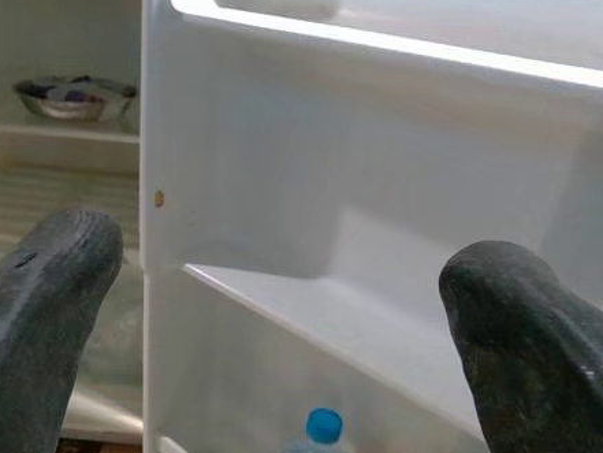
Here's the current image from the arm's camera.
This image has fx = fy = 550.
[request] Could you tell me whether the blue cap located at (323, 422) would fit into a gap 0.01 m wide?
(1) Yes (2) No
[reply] (2)
